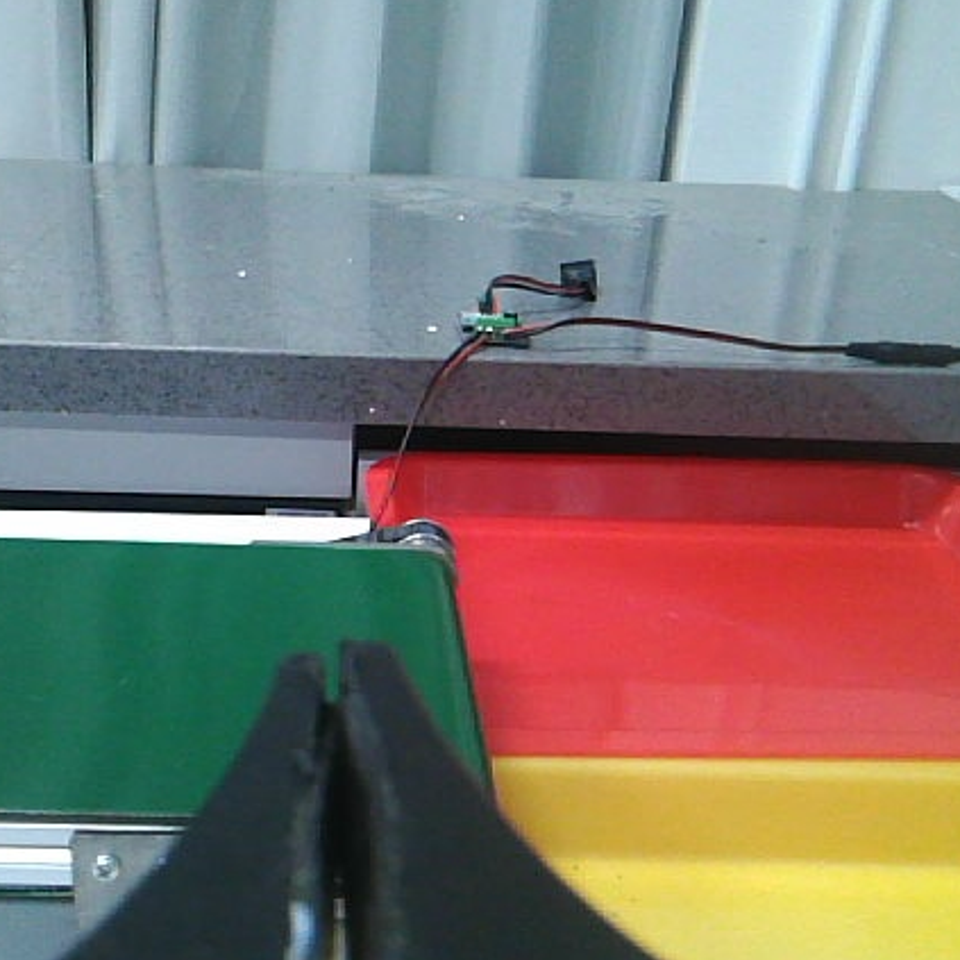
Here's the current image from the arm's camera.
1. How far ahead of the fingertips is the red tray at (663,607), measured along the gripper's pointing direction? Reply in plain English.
To be level with the red tray at (663,607), the gripper must still advance 36.5 cm.
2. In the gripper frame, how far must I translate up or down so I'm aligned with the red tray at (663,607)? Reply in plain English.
The gripper's vertical error to the red tray at (663,607), expressed in its own frame, is 19.0 cm down.
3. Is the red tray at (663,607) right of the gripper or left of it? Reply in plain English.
To center on the red tray at (663,607), the arm must translate right.
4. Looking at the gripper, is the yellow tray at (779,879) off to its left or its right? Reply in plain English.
The yellow tray at (779,879) lies to the gripper's right.
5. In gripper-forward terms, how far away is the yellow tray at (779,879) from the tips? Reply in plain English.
The forward offset of the yellow tray at (779,879) from the gripper's fingertips along the gripper's axis is 19.4 cm.
